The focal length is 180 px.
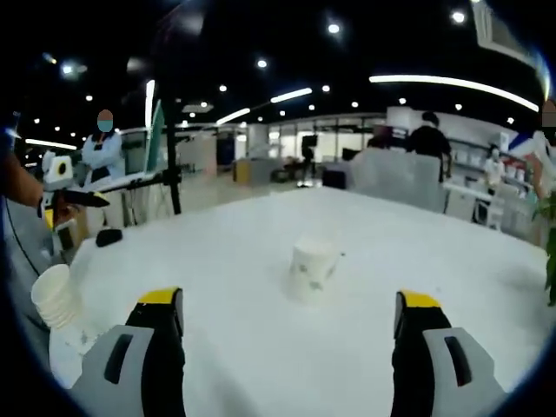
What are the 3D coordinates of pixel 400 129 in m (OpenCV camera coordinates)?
(1.757, -1.262, 2.237)

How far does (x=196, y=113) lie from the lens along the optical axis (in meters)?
5.02

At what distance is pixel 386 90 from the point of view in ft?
10.94

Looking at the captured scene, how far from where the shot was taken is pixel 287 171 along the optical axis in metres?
5.81

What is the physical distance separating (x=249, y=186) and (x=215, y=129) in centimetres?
249.9

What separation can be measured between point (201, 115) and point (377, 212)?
250.39 inches

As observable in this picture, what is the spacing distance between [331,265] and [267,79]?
176.30 inches

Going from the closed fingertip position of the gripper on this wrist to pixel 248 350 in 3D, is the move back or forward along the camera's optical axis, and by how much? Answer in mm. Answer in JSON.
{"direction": "forward", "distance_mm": 26}

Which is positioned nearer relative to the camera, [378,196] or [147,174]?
[147,174]

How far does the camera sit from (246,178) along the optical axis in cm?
537.4

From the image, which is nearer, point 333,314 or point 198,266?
point 333,314

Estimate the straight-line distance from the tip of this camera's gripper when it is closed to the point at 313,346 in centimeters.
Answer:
10.0

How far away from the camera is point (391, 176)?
2.664 ft

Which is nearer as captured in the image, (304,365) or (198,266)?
(304,365)

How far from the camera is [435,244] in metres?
0.37

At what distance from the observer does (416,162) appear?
710mm

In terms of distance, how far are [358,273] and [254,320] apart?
0.19 meters

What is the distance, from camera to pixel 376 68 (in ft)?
7.97

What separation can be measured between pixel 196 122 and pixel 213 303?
21.974ft

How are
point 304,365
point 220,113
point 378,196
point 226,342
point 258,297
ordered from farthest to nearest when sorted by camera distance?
point 220,113
point 378,196
point 258,297
point 226,342
point 304,365

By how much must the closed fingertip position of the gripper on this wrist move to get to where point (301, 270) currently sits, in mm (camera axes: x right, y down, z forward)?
(6, 16, 88)

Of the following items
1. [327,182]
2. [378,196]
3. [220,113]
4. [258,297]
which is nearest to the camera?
[258,297]

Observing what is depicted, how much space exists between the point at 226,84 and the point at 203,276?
4671 mm

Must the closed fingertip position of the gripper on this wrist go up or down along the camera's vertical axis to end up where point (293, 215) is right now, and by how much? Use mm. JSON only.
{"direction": "up", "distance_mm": 45}

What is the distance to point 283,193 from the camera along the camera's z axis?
2.936ft

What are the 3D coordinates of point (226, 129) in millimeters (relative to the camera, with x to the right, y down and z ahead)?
(-2070, -2811, 5643)

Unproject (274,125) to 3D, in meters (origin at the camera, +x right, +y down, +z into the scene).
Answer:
(-0.384, -2.825, 5.568)
